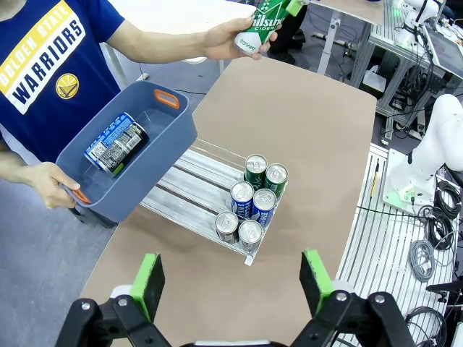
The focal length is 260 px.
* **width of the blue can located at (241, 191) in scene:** 4.4 centimetres
